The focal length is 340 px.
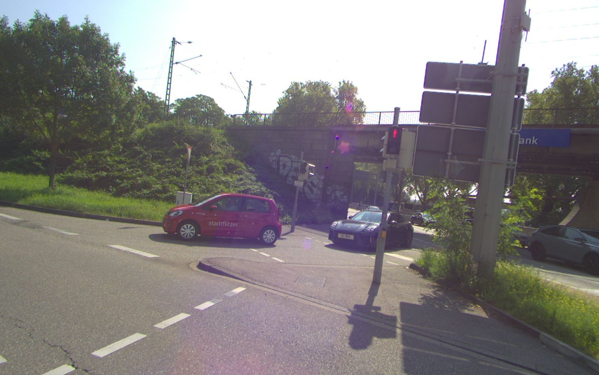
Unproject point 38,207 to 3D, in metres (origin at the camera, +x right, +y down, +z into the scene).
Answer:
(-9.54, 0.72, 12.91)

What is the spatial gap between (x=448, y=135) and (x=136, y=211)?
36.5 feet

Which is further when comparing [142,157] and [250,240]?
[142,157]

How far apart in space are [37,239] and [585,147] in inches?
909

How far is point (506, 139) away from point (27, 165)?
29128 mm

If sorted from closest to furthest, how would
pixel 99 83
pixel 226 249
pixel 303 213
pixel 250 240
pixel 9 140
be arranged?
pixel 226 249 < pixel 250 240 < pixel 99 83 < pixel 303 213 < pixel 9 140

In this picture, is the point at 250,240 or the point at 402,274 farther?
the point at 250,240

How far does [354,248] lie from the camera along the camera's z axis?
1236 centimetres

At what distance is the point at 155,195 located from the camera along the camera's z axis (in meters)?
17.4

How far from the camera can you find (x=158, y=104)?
69.7m

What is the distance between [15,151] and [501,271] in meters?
34.3

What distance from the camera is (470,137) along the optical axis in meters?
7.69

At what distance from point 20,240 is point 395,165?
7.75 m

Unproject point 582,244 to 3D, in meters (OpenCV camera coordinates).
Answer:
(10.91, 2.09, 12.66)

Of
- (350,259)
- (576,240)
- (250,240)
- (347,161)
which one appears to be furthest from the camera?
(347,161)

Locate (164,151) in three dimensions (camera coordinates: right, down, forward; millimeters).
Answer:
(-9085, -2299, 23515)

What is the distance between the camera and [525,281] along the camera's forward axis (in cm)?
637

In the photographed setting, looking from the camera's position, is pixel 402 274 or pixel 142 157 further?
pixel 142 157

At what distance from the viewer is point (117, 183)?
19.1 m

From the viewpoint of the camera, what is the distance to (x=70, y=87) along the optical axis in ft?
57.0

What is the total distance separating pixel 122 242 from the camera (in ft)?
27.4

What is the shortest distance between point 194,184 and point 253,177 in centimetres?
432

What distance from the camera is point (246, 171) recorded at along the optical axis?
2287 cm
